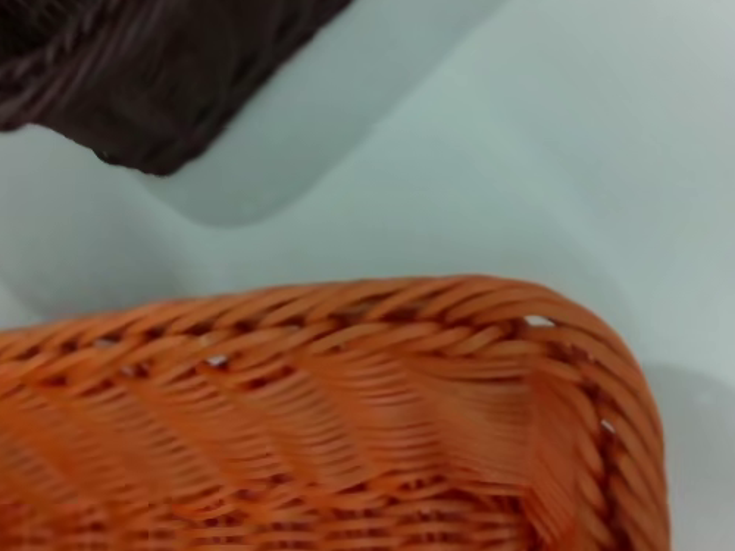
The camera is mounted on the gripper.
Query: Depth to the orange basket at (271,469), please.
A: 0.153 m
B: 0.490 m
C: 0.273 m
Result: C
Query: What depth does the camera see the point at (165,185) at?
A: 0.168 m
B: 1.315 m
C: 0.662 m
D: 0.333 m
Result: D
Query: Between the point at (712,99) and the point at (628,122), what's the distance?
A: 0.015 m
B: 0.028 m
Result: B
Query: Does the point at (560,91) fall at a range of less than 0.2 m from the camera?
A: No
B: Yes
Result: A
Query: Nearer to camera: the point at (712,99), or the point at (422,419)?
A: the point at (712,99)
B: the point at (422,419)
Result: B
Query: More than 0.6 m between the camera and the point at (393,512)?
A: Yes
B: No
Result: B
Query: What depth does the camera see the point at (628,122) at?
A: 0.302 m
B: 0.165 m
Result: A
Query: Determine the distance from the orange basket at (271,469) to the point at (165,185).
A: 0.026 m
B: 0.258 m
C: 0.056 m
D: 0.120 m
Result: D
